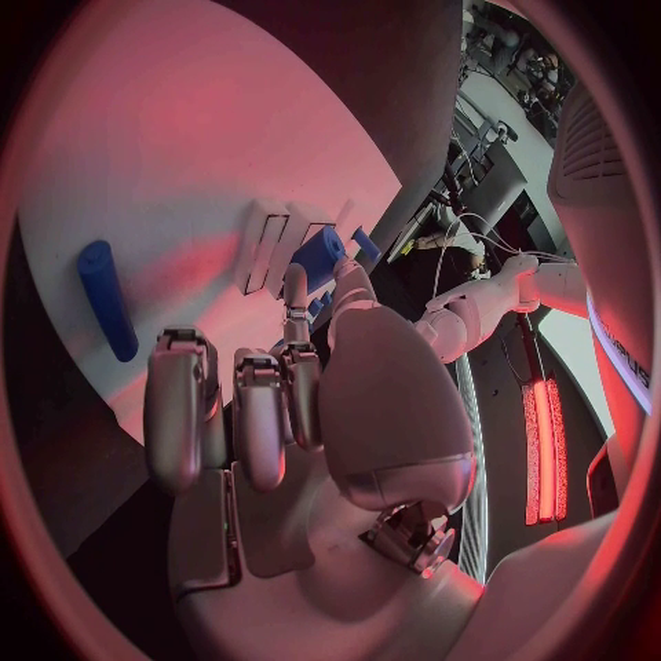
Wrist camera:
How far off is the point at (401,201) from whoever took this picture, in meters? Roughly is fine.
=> 0.35
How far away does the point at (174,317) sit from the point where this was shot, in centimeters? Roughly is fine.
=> 10
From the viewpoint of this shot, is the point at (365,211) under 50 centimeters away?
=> yes
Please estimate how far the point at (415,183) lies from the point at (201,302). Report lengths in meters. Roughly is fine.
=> 0.44
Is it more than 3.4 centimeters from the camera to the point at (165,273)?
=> yes
